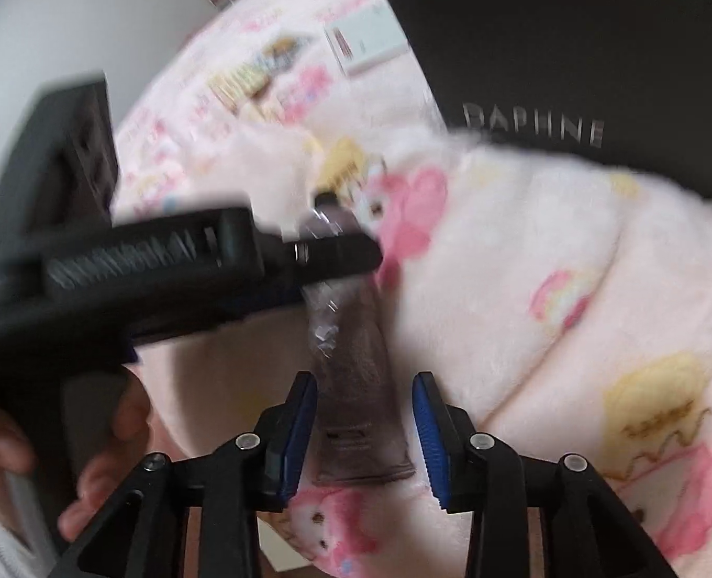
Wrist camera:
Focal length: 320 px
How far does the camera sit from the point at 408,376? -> Relative to the camera, the point at 408,376 sits at a depth of 115 mm.
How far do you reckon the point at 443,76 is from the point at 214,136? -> The distance from the point at 443,76 to the point at 214,136 is 239 mm.
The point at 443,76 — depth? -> The camera is separated from the point at 443,76 by 117 mm.
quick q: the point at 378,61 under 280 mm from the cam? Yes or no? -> Yes.
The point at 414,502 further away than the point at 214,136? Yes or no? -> No.
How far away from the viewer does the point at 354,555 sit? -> Relative to the camera, the point at 354,555 sits at a depth of 98 mm.
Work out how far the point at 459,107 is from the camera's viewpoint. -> The depth at the point at 459,107 is 131 mm.
